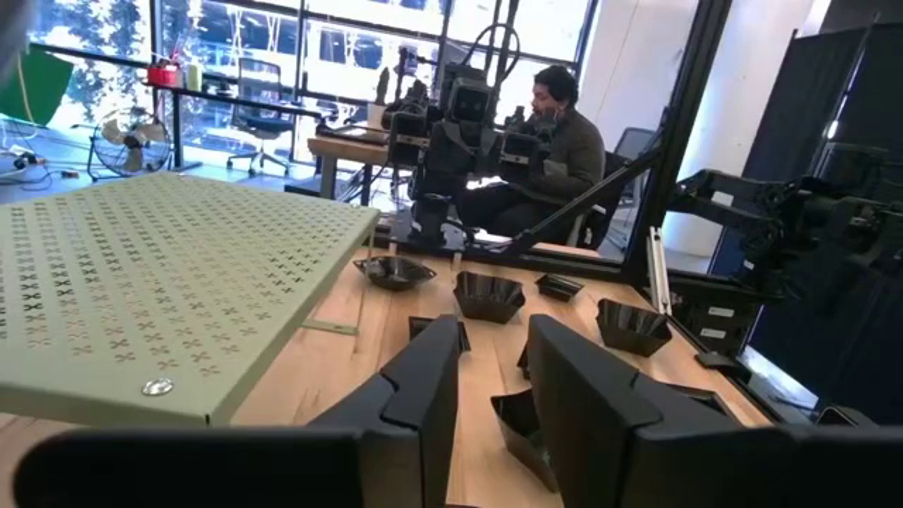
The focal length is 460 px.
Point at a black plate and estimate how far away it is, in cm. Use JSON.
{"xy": [397, 274], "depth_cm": 62.1}
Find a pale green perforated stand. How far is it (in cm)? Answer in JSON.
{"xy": [171, 268], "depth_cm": 24.7}
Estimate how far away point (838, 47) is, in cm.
233.4
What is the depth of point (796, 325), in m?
2.399
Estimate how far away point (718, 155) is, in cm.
348.3
